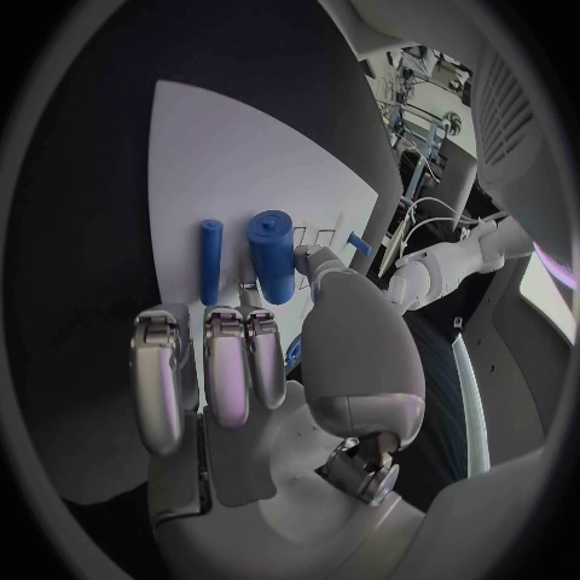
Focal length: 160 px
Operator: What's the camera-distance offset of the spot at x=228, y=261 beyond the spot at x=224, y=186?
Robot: about 0.033 m
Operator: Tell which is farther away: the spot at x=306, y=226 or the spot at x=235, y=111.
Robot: the spot at x=306, y=226
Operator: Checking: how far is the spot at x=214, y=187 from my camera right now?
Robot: about 0.090 m
